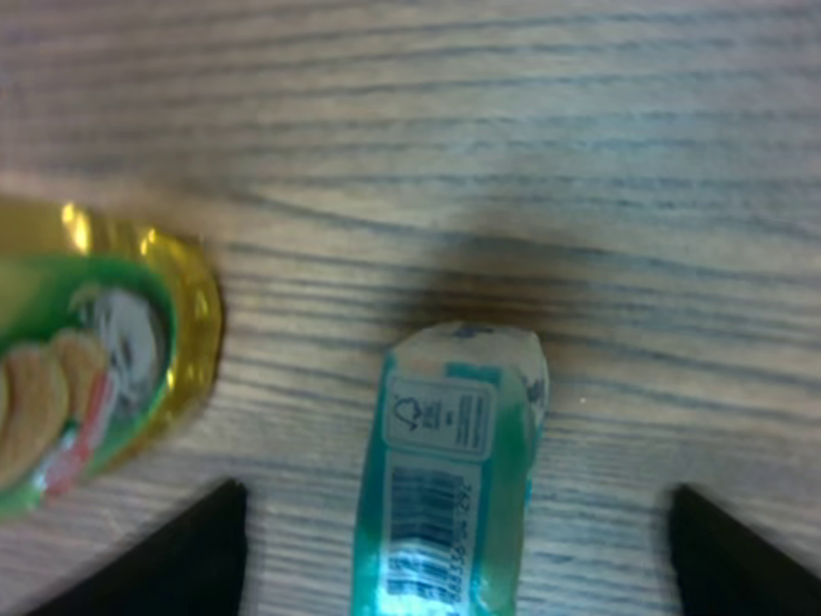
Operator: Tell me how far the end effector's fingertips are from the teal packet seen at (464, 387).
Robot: 23 mm
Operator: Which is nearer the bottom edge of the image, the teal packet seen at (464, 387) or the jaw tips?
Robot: the jaw tips
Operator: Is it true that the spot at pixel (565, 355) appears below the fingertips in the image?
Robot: no
